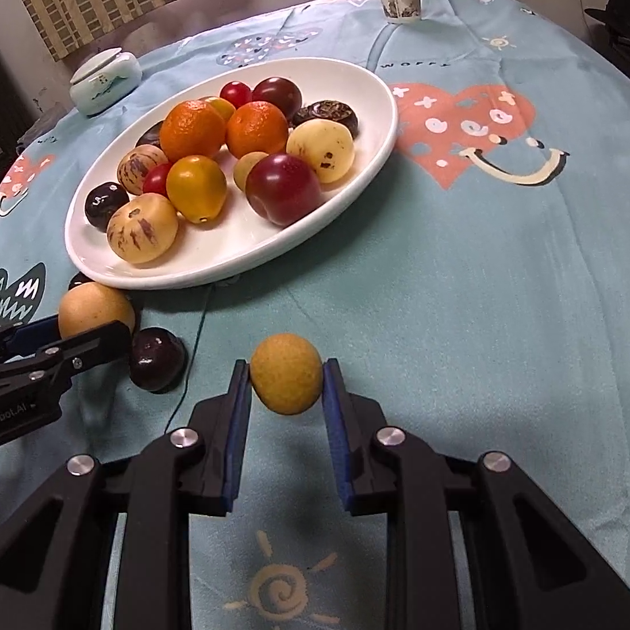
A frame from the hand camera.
The vertical direction in the picture that takes the red tomato located at (237, 93) to the pale yellow fruit located at (285, 368) is down.
As the camera sees it, getting the tan fruit located at (323, 143) to the red tomato located at (237, 93) takes a move of 6.4 cm left, 8.8 cm up and 9.3 cm forward.
Against the red tomato located at (237, 93), in depth from the camera, the small yellow-brown fruit located at (90, 306) is closer.
